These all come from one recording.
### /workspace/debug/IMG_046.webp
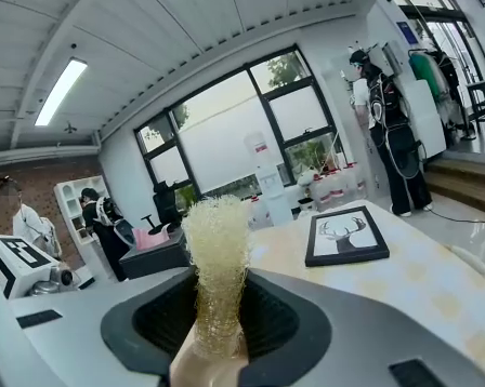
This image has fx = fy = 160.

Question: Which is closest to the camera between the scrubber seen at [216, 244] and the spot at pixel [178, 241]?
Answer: the scrubber seen at [216, 244]

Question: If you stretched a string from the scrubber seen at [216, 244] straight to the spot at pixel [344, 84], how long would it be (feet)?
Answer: 8.3 feet

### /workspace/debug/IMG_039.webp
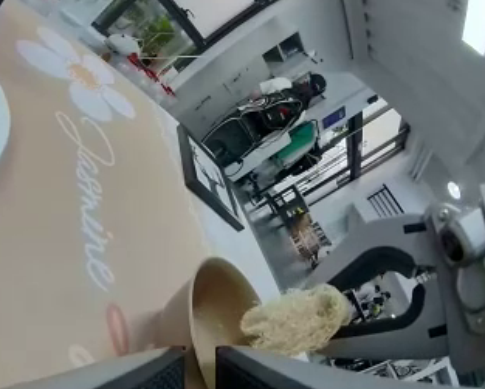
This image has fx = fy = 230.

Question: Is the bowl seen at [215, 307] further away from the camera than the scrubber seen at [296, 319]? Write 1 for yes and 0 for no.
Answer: 1

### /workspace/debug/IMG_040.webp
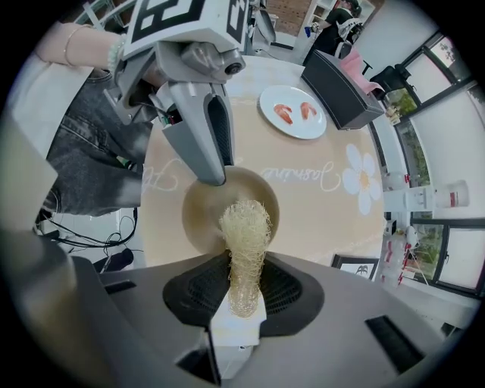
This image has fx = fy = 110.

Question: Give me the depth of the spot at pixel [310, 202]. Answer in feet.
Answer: 0.6 feet

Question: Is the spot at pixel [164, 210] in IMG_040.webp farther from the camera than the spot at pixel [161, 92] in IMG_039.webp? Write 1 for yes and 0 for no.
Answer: 0

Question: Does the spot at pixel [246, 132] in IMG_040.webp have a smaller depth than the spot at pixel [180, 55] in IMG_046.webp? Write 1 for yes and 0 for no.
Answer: 1

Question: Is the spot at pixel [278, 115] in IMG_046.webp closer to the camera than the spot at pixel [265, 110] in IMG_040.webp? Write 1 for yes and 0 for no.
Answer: 0

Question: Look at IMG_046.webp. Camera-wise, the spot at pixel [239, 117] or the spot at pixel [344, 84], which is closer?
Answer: the spot at pixel [344, 84]

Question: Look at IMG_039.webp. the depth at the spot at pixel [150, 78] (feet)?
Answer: 6.7 feet

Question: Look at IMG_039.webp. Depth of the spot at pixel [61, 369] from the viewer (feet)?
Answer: 0.2 feet

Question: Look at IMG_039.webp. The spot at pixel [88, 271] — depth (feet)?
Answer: 0.4 feet

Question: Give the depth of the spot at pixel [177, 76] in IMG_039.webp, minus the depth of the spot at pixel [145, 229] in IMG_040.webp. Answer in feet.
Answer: 7.7 feet

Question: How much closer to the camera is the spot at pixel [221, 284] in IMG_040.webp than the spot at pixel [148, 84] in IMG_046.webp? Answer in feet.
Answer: 7.0 feet

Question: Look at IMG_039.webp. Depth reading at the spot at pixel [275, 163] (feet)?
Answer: 12.3 feet

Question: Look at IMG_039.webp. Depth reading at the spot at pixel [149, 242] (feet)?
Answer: 0.6 feet

